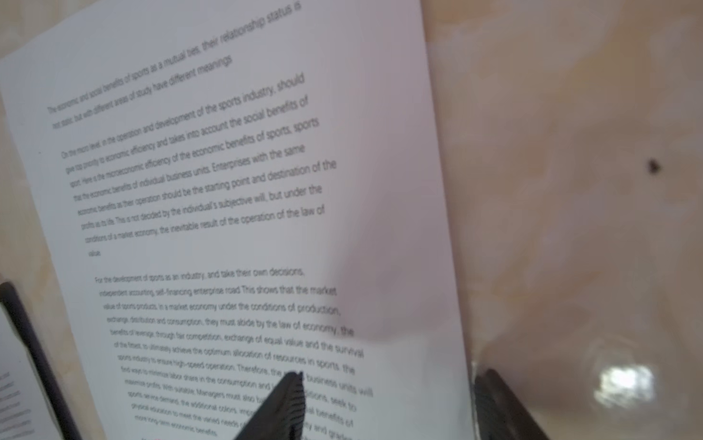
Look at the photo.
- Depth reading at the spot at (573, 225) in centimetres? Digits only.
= 6.8
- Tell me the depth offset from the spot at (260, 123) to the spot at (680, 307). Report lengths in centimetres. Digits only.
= -3.9
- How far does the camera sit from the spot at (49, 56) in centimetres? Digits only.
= 14.0
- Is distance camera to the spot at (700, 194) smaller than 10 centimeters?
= yes
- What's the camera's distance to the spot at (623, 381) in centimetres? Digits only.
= 7.0
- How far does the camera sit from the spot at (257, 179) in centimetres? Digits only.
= 10.7
